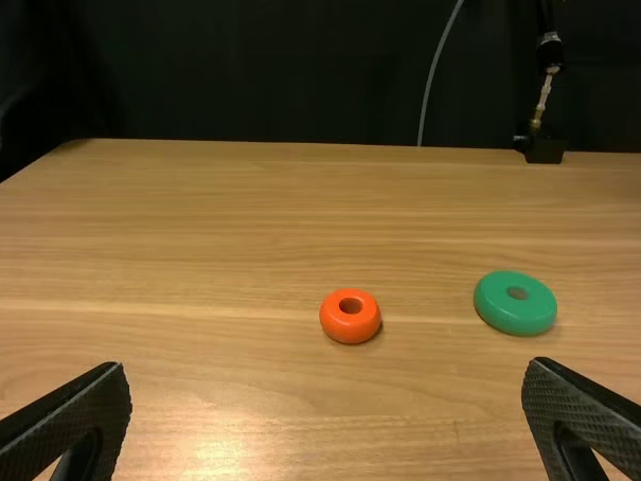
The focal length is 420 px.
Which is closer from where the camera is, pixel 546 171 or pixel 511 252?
pixel 511 252

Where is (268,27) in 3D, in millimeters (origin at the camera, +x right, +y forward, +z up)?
(-77, 608, 317)

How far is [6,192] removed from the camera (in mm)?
474

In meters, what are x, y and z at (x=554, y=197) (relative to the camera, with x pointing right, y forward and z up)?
(0.271, 0.477, 0.050)

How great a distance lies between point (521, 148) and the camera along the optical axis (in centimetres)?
58.0

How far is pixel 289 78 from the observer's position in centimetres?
64.7

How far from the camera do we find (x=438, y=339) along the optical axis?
0.971 ft

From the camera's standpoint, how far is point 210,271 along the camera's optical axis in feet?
1.171

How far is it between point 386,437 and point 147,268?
0.241 meters

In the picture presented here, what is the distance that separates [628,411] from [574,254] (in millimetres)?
371

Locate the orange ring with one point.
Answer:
(350,326)

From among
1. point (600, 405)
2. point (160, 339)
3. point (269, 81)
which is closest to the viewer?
point (600, 405)

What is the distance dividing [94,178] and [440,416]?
0.471 metres

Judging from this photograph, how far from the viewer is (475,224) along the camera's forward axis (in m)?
0.428

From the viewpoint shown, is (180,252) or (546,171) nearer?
(180,252)

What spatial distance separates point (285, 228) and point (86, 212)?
216 mm

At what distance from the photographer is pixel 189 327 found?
11.88 inches

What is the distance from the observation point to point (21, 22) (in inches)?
21.52
